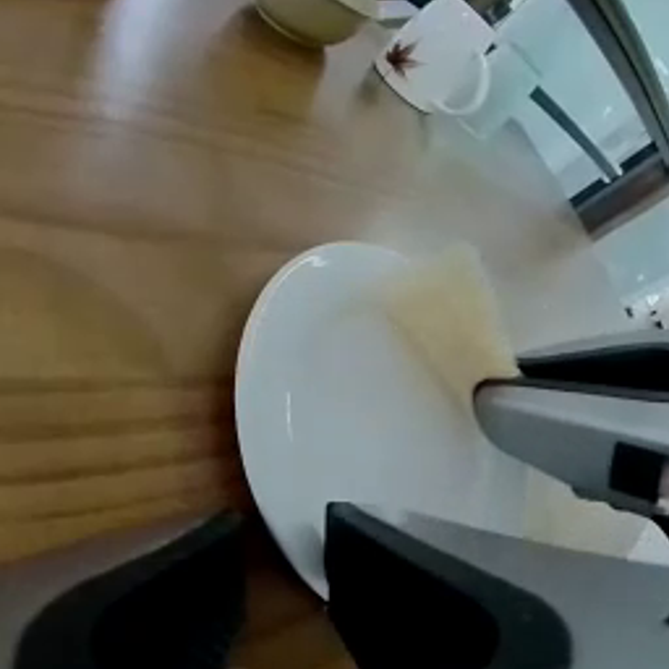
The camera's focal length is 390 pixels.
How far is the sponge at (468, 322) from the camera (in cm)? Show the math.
Actual size ≈ 4.2 cm
Edge pixels: (409, 348), (500, 309)
Apparent size = √((500 - 409)² + (348 - 309)²) = 99 px
Depth = focal length × actual size / apparent size = 390 × 4.2 / 99 = 16.5 cm
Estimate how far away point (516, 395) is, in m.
0.133
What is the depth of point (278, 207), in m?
0.175
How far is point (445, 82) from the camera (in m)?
0.304
